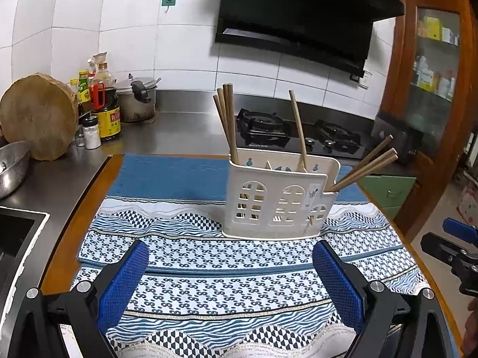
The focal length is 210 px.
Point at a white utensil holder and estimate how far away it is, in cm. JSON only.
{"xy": [272, 203], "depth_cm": 31.7}
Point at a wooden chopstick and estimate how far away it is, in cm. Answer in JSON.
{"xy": [388, 157], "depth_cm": 24.9}
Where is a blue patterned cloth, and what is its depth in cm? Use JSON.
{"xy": [221, 314], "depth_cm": 24.2}
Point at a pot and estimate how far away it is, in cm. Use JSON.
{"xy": [136, 92], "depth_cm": 71.3}
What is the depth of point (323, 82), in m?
1.052
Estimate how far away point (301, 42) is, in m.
0.860
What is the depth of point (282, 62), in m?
0.972
